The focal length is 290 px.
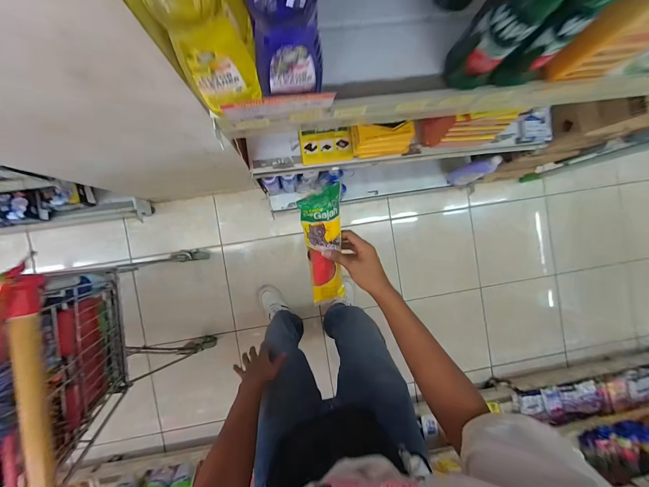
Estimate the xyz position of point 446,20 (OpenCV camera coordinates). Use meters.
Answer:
(0.199, -0.362, 0.464)

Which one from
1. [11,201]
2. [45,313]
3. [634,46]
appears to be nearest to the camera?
[634,46]

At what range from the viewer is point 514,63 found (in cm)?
41.9

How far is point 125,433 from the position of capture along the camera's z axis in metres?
1.216

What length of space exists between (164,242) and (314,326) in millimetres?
754

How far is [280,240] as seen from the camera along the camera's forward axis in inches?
52.02

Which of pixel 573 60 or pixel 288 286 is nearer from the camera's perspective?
pixel 573 60

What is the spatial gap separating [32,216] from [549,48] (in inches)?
60.40

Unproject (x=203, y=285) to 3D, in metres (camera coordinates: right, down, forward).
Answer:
(-0.544, 0.189, 1.285)

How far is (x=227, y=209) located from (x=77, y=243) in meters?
0.804

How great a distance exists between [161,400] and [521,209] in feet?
6.943

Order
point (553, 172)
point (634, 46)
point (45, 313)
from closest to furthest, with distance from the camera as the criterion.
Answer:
1. point (634, 46)
2. point (45, 313)
3. point (553, 172)

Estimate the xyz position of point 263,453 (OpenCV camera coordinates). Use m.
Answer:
(-0.118, 0.403, 0.548)

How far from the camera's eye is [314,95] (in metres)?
0.379

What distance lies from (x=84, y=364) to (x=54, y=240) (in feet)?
3.374

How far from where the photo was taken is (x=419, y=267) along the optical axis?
4.214 feet

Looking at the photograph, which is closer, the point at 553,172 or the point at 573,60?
the point at 573,60

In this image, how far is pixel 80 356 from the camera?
0.636 m

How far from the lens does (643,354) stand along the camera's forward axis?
1400 millimetres

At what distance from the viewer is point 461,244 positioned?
1.173 metres

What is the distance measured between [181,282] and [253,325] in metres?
0.373

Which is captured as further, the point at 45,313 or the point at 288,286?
the point at 288,286

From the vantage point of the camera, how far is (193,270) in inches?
49.80
